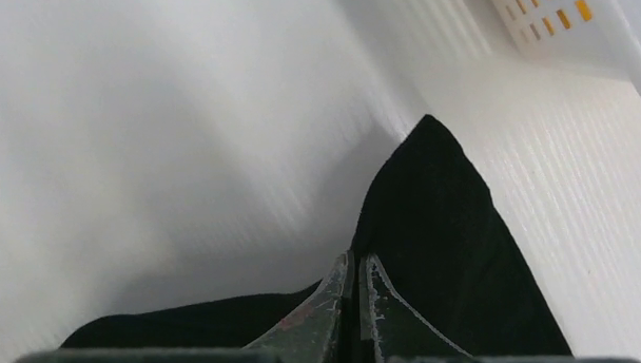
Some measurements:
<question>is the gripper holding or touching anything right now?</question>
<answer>Yes, its fingertips appear to be pinching or touching the black cloth.</answer>
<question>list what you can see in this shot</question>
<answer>black cloth, gripper fingers, part of a white slotted plastic item</answer>
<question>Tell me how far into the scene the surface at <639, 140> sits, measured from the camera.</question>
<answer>19.7 cm</answer>
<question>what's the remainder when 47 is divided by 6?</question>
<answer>The remainder is 5, since 6 times 7 is 42.</answer>
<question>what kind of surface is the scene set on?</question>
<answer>It's a plain white or light grey surface with faint ridges in places.</answer>
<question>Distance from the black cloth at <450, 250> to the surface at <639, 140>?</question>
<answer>10.5 cm</answer>
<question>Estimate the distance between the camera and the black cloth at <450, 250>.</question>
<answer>18.9 cm</answer>
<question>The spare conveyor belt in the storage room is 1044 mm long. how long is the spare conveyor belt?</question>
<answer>1044 mm</answer>
